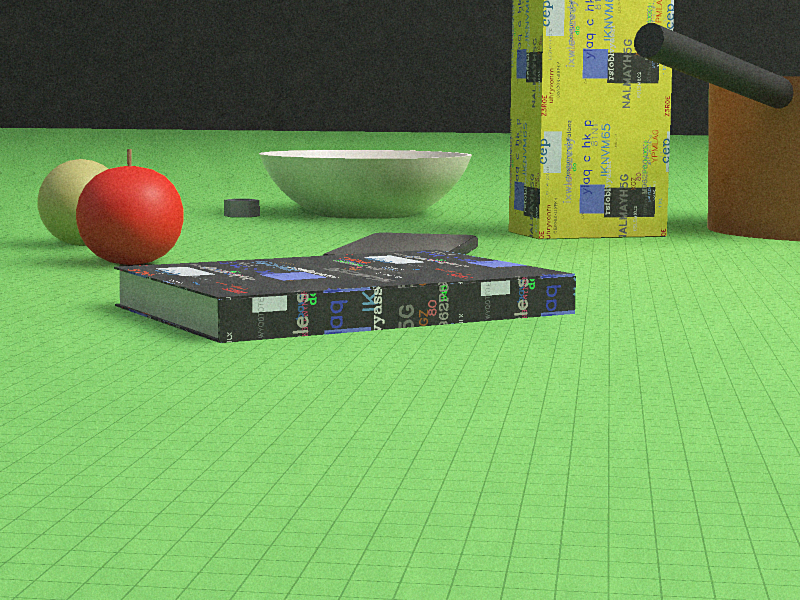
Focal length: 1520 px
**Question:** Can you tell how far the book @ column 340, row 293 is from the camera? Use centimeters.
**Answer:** 64.8 cm.

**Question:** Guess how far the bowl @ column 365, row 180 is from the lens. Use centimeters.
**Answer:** 119.4 cm.

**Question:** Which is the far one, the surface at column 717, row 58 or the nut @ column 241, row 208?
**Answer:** The nut @ column 241, row 208.

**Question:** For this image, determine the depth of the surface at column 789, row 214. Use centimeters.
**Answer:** 107.5 cm.

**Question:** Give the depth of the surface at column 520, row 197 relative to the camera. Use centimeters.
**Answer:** 110.2 cm.

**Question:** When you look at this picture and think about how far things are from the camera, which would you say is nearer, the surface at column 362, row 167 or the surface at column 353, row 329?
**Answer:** The surface at column 353, row 329.

